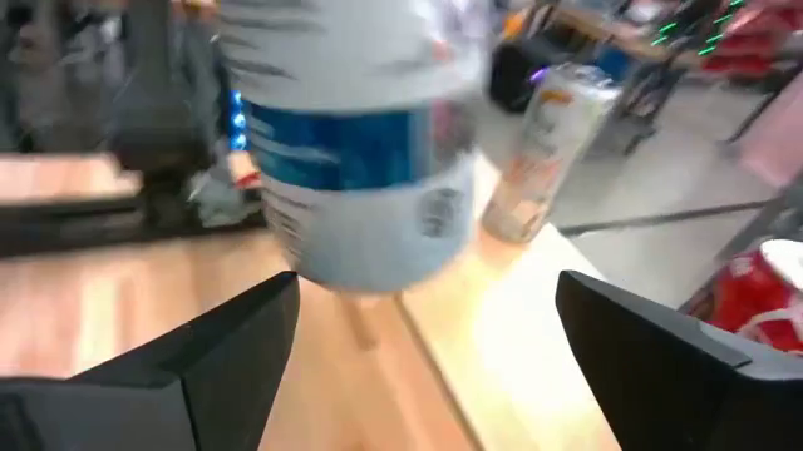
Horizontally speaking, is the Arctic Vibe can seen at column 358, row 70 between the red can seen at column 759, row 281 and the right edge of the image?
no

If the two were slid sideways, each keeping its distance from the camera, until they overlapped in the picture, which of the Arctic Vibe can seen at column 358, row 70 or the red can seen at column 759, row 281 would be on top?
the Arctic Vibe can

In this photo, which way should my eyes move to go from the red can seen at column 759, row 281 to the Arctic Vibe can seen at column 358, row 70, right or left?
left

